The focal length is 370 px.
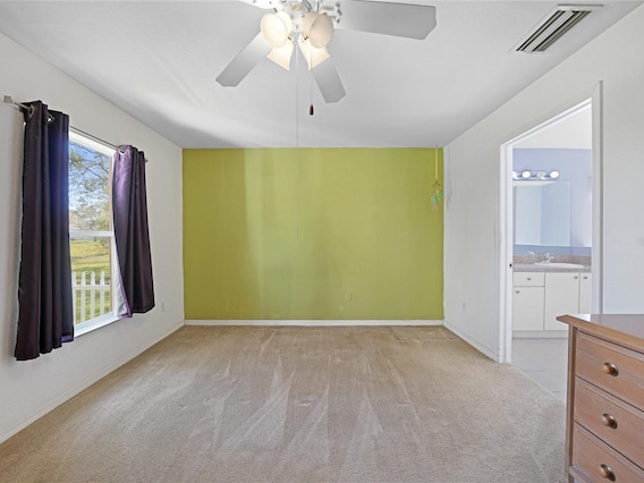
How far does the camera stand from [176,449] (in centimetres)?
209

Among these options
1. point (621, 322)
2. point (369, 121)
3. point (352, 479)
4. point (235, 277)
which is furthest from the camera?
point (235, 277)

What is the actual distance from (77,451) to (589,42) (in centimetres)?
387

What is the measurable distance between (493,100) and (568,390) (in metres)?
2.50

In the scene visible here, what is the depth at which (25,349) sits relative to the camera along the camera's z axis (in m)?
2.18

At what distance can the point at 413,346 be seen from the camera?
4.09 meters

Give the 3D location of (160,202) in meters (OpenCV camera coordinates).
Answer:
(-1.93, -0.47, 4.40)

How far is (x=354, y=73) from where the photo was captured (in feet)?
8.84

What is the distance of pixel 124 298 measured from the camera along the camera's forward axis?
11.2 ft

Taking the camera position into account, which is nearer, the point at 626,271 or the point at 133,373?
the point at 626,271

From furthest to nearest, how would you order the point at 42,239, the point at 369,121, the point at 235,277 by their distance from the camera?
the point at 235,277, the point at 369,121, the point at 42,239

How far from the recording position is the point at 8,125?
2.20 metres

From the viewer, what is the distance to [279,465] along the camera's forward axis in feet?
6.40

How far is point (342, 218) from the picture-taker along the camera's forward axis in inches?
198

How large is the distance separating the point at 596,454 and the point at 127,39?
319cm

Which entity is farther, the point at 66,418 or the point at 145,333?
the point at 145,333

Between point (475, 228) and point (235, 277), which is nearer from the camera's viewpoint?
point (475, 228)

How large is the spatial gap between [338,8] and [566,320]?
1710 millimetres

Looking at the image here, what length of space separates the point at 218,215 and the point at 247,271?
0.86 meters

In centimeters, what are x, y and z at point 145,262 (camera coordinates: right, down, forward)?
(-178, 21, 371)

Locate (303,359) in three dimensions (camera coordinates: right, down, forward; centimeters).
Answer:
(-18, 116, 362)

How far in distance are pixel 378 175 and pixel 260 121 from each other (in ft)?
6.17

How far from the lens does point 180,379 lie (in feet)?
10.3
